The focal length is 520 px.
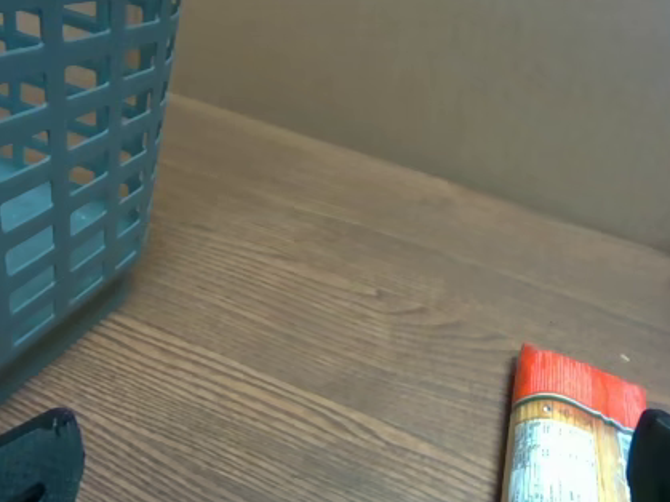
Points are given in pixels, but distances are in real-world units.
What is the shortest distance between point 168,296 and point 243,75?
40.1cm

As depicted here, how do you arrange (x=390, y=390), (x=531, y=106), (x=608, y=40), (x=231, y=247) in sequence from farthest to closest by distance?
(x=531, y=106) → (x=608, y=40) → (x=231, y=247) → (x=390, y=390)

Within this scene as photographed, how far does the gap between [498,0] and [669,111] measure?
20.6 cm

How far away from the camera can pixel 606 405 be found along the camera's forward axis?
0.304m

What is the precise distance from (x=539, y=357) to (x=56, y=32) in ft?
1.027

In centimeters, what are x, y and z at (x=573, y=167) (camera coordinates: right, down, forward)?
(26.6, -9.4, 57.3)

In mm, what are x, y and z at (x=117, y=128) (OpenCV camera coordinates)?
(-102, -58, 247)

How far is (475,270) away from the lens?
1.519 ft

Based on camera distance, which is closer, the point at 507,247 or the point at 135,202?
the point at 135,202

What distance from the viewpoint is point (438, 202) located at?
56.4cm

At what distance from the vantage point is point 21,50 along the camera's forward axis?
17.8 cm

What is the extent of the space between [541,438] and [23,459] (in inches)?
10.34

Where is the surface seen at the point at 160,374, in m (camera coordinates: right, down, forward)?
(-0.102, 0.072, 0.304)

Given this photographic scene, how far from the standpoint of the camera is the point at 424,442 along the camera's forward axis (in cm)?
30.0

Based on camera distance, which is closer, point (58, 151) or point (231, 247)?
point (58, 151)

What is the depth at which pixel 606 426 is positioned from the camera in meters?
0.289

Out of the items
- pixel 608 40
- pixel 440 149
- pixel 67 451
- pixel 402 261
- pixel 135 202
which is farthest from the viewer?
pixel 440 149

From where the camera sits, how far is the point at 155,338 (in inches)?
12.87

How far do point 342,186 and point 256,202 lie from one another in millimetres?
106

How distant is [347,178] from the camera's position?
0.570 meters

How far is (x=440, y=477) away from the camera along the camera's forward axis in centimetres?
28.2

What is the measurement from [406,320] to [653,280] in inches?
11.59
